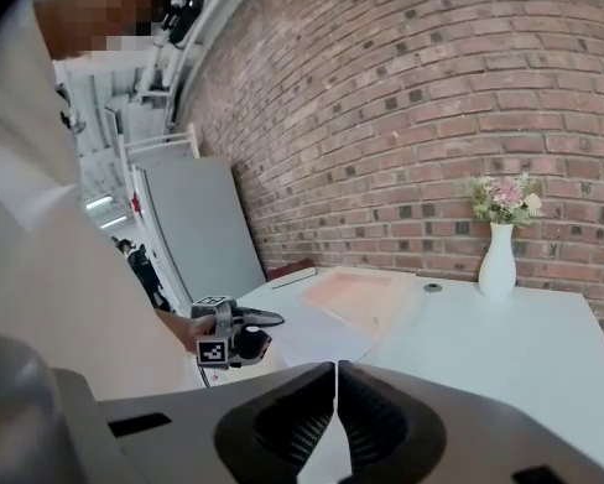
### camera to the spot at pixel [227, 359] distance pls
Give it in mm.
approx. 306 mm

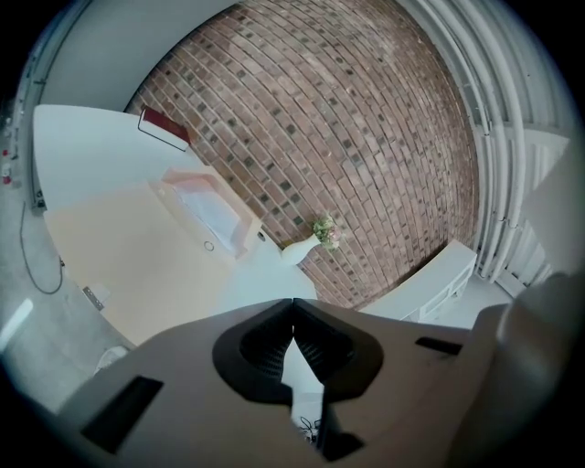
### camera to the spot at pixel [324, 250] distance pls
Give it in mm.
approx. 905 mm

